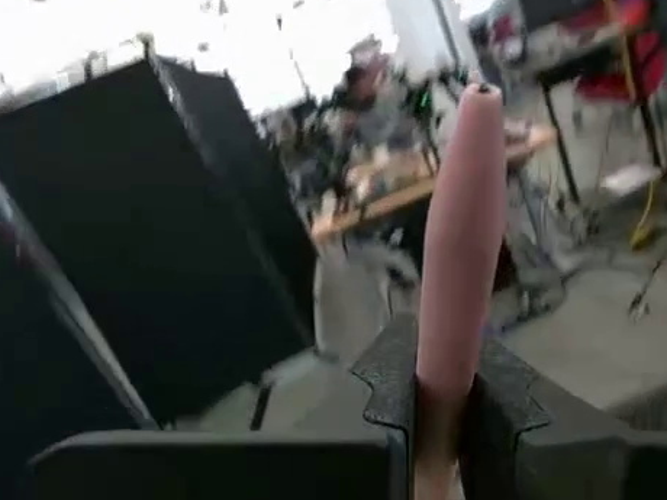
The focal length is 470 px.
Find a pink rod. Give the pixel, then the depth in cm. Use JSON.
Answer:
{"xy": [457, 238], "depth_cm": 6.5}

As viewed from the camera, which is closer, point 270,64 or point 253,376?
point 253,376

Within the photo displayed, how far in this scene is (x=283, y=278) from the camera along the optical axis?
289.9 cm

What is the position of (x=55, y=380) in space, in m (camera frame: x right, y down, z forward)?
(-0.988, 0.469, 1.793)

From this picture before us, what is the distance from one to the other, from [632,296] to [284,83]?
293.6cm

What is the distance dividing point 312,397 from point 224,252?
2.996 ft

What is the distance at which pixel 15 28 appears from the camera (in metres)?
3.42

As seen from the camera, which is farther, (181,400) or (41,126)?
(181,400)

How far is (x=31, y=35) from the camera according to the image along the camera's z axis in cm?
344.3

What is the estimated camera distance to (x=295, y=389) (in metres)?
2.60

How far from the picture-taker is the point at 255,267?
269.7 centimetres

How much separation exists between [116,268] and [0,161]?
0.70m

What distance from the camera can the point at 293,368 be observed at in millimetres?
2807

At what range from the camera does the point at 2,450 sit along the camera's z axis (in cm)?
182.5

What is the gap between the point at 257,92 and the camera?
12.329 ft

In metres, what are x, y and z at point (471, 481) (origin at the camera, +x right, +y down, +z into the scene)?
(0.022, 0.037, 0.072)

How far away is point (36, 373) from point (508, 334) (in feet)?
6.15

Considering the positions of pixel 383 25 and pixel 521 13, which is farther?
pixel 383 25
